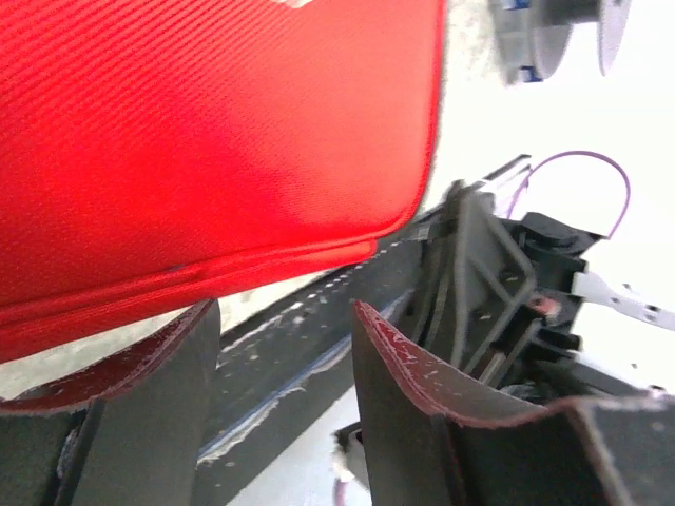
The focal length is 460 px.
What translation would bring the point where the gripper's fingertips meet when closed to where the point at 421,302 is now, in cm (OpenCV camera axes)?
(6.7, 1.1, 12.8)

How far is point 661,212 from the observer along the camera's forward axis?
690 millimetres

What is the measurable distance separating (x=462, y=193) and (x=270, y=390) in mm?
197

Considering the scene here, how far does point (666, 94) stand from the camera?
0.64m

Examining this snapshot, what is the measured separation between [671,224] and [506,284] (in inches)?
21.93

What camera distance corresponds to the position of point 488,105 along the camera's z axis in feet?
1.89

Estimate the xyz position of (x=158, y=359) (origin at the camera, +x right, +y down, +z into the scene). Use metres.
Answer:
(-0.036, 0.022, 0.089)

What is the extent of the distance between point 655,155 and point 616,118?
2.89 inches

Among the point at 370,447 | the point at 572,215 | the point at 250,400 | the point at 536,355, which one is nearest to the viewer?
the point at 370,447

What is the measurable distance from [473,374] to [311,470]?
20.4 cm

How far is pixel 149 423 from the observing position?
7.8 centimetres

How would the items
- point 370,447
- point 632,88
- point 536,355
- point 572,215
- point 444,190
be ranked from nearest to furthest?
1. point 370,447
2. point 536,355
3. point 444,190
4. point 632,88
5. point 572,215

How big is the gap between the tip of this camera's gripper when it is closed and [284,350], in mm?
198

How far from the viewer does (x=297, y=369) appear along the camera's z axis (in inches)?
14.06

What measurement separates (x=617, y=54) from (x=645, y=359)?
381 mm

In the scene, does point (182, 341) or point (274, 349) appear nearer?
point (182, 341)

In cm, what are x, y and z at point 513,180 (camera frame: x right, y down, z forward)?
(26.4, -10.9, 71.2)

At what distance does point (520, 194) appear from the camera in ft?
2.48

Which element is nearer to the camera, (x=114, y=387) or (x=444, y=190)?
(x=114, y=387)

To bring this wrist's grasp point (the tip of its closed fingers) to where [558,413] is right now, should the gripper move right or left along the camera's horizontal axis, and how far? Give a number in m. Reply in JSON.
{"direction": "right", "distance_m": 0.035}

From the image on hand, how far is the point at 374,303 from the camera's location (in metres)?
0.44

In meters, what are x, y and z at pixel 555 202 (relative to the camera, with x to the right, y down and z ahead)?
(0.356, -0.082, 0.776)

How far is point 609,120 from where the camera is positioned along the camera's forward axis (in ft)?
2.26

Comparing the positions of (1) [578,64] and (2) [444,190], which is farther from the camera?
(1) [578,64]

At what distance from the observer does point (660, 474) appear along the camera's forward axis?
0.03m

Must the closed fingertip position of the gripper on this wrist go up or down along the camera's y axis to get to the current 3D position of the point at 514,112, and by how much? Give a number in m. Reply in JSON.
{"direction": "up", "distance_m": 0.217}

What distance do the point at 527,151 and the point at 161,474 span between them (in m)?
0.78
